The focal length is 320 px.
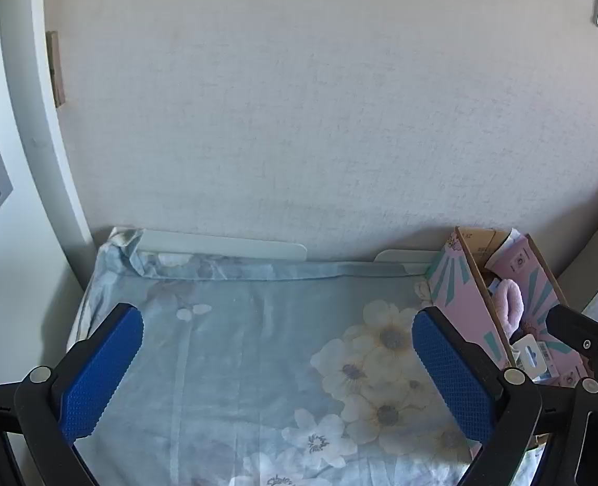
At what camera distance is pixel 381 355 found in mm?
367

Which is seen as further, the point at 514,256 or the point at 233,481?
the point at 514,256

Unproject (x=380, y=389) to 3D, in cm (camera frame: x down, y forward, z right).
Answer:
(16.8, 33.4, 9.5)

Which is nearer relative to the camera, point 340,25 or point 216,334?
point 340,25

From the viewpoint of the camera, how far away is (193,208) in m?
0.35

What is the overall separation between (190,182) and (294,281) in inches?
7.39

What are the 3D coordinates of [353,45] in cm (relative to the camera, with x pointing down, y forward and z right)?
(-17.5, 24.6, 5.2)

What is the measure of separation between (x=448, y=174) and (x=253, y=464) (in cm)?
40.0

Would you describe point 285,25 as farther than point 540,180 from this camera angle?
No

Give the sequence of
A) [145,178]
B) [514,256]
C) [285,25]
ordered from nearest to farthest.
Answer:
[285,25], [145,178], [514,256]

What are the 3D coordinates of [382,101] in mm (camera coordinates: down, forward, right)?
(-140, 292, 86)

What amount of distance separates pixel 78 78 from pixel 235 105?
0.16m

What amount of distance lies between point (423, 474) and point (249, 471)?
7.27 inches

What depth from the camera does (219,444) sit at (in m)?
0.26

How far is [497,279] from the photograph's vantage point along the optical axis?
0.47 m

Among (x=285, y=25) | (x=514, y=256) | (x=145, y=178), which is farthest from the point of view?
(x=514, y=256)

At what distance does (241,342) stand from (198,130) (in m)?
0.23

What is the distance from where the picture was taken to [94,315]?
33.8 cm

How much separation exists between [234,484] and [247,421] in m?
0.07

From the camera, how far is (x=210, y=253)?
0.41m

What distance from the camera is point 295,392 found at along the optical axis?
0.32m

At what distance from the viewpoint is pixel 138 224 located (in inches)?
14.13

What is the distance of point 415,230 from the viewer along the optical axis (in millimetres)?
441
